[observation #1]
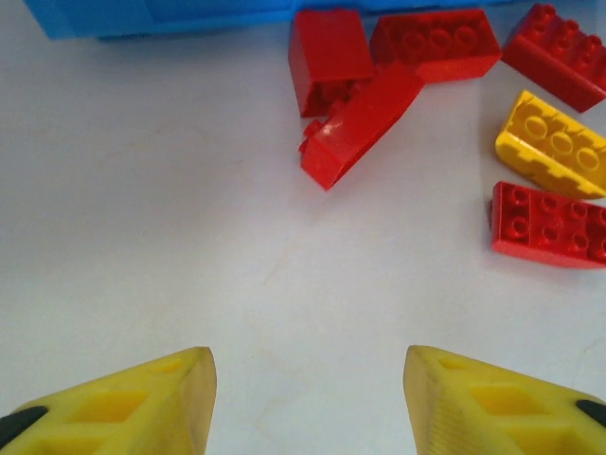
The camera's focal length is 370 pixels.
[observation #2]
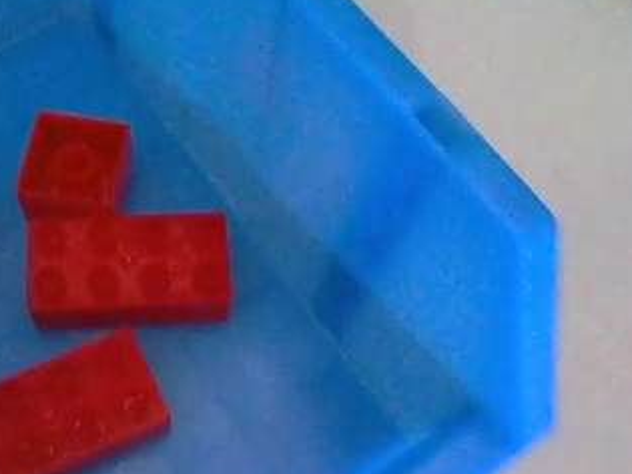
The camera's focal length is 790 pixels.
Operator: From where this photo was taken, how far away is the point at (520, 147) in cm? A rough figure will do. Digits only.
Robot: 31
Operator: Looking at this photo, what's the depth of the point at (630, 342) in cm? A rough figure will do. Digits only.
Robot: 28
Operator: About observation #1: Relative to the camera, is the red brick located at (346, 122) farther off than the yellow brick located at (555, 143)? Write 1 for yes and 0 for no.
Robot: 0
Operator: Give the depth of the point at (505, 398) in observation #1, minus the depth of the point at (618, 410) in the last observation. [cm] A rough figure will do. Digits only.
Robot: -20
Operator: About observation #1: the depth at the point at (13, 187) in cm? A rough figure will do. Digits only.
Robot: 16
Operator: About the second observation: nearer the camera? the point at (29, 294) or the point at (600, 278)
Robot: point at (29, 294)
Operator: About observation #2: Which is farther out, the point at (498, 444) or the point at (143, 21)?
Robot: point at (143, 21)
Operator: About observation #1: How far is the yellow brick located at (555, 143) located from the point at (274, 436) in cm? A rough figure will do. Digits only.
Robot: 20
